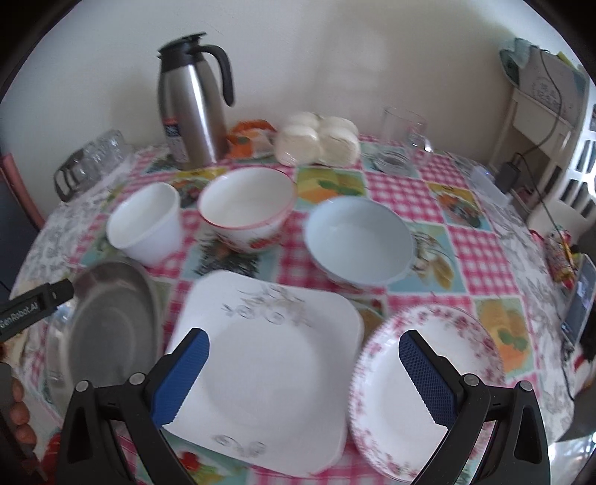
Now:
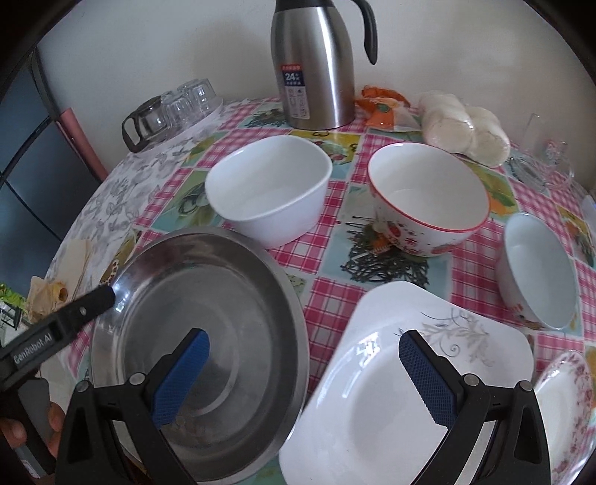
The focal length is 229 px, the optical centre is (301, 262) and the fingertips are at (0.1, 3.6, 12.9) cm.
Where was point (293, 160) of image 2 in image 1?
[160, 201]
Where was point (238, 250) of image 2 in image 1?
[129, 270]
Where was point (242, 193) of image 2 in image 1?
[134, 230]
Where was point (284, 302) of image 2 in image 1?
[151, 297]
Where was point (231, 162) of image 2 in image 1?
[123, 209]
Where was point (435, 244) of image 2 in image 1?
[244, 240]
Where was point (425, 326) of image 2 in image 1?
[245, 300]
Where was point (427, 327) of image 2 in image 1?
[247, 301]
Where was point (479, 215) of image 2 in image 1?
[281, 211]
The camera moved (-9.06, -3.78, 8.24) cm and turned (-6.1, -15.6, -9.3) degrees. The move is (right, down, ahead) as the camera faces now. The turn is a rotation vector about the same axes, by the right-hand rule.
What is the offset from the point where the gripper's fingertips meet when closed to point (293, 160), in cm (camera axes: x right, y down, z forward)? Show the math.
In image 1: (160, 201)
Lens distortion: too large to triangulate
Estimated depth ~ 22.4 cm
Right of the camera ~ -0.9 cm
Down from the camera ~ -10.7 cm
From the fingertips = (right, down, depth) - fingertips = (-0.9, -10.7, 22.4) - (0.1, 3.6, 12.9) = (-1.0, -14.3, 9.5) cm
Between the fingers? no
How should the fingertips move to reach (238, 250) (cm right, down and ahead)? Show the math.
In image 1: (129, 270)
Lens distortion: too large to triangulate
Estimated depth ~ 19.3 cm
Right of the camera ~ -5.5 cm
Down from the camera ~ -1.1 cm
From the fingertips = (right, down, depth) - fingertips = (-5.5, -1.1, 19.3) - (0.1, 3.6, 12.9) = (-5.6, -4.7, 6.4) cm
Between the fingers? no
